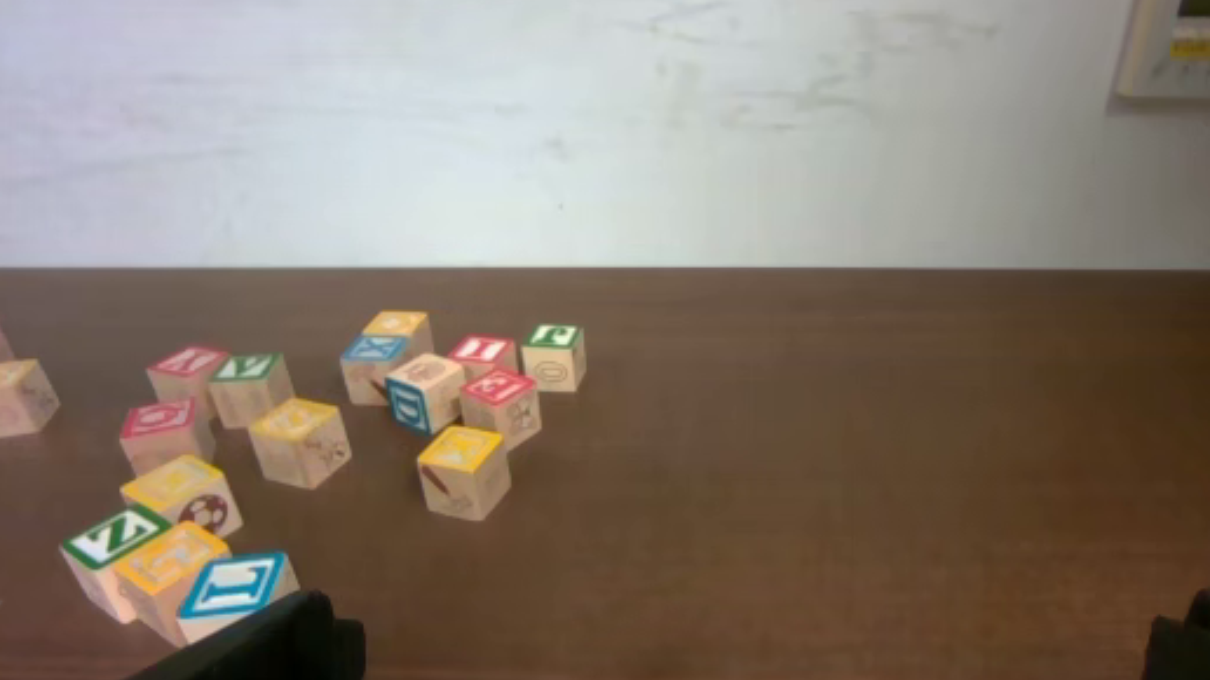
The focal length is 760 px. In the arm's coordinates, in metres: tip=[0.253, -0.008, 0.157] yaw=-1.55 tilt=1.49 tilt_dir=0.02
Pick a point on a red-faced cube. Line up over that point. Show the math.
Red-faced cube: pixel (165, 432)
Spot straight below the gripper: below the picture
Gap right in the picture ≈ -0.267 m
Gap up in the picture ≈ 0.235 m
Picture right, in the arm's axes = (cos(yaw), sin(yaw)) = (cos(-1.55), sin(-1.55)) = (0.021, -1.000)
Picture up, in the arm's axes = (-sin(yaw), cos(yaw)) = (1.000, 0.021)
Move = gap right × picture right + gap up × picture up = -0.267 × (0.021, -1.000) + 0.235 × (1.000, 0.021) = (0.229, 0.272) m
New position = tip + move = (0.253, -0.008) + (0.229, 0.272) = (0.482, 0.264) m
Length of the move = √(0.229² + 0.272²) = 0.356 m
Lined up before the move (within 0.02 m)? 0.356 ≥ 0.02, so no
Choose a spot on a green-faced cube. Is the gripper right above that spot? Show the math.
Green-faced cube: pixel (106, 540)
Spot straight below the gripper: below the picture
Gap right in the picture ≈ -0.243 m
Gap up in the picture ≈ 0.159 m
Picture right, in the arm's axes = (cos(yaw), sin(yaw)) = (cos(-1.55), sin(-1.55)) = (0.021, -1.000)
Picture up, in the arm's axes = (-sin(yaw), cos(yaw)) = (1.000, 0.021)
Move = gap right × picture right + gap up × picture up = -0.243 × (0.021, -1.000) + 0.159 × (1.000, 0.021) = (0.154, 0.246) m
New position = tip + move = (0.253, -0.008) + (0.154, 0.246) = (0.407, 0.238) m
Length of the move = √(0.154² + 0.246²) = 0.290 m
Lined up (within 0.02 m)? 0.290 ≥ 0.02, so no
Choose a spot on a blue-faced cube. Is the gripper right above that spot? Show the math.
Blue-faced cube: pixel (242, 582)
Spot straight below the gripper: below the picture
Gap right in the picture ≈ -0.177 m
Gap up in the picture ≈ 0.139 m
Picture right, in the arm's axes = (cos(yaw), sin(yaw)) = (cos(-1.55), sin(-1.55)) = (0.021, -1.000)
Picture up, in the arm's axes = (-sin(yaw), cos(yaw)) = (1.000, 0.021)
Move = gap right × picture right + gap up × picture up = -0.177 × (0.021, -1.000) + 0.139 × (1.000, 0.021) = (0.135, 0.180) m
New position = tip + move = (0.253, -0.008) + (0.135, 0.180) = (0.388, 0.172) m
Length of the move = √(0.135² + 0.180²) = 0.225 m
Lined up (within 0.02 m)? 0.225 ≥ 0.02, so no
